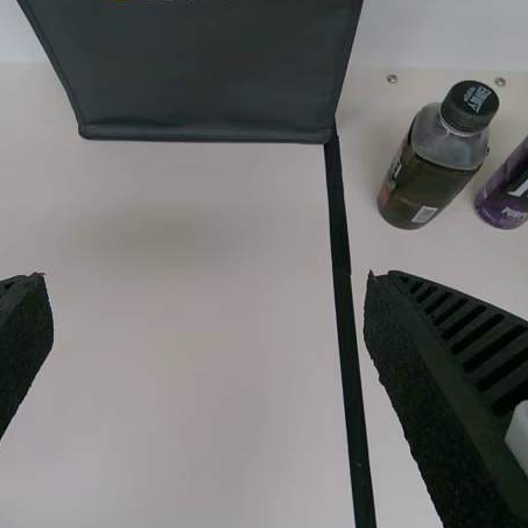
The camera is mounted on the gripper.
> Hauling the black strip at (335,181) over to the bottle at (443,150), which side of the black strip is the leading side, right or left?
right
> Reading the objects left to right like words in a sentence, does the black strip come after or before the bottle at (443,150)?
before
